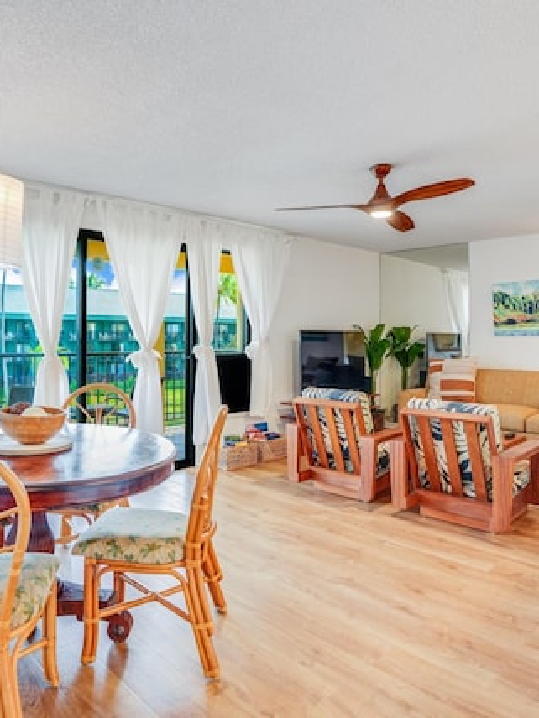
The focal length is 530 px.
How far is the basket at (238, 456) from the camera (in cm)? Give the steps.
Edges: (219, 460), (258, 452)
Real size ~ 37.1 cm
Size in the image = sqrt((258 - 219)**2 + (460 - 452)**2) = 40 px
Depth = focal length * real size / size in the image = 530 * 37.1 / 40 = 491.6 cm
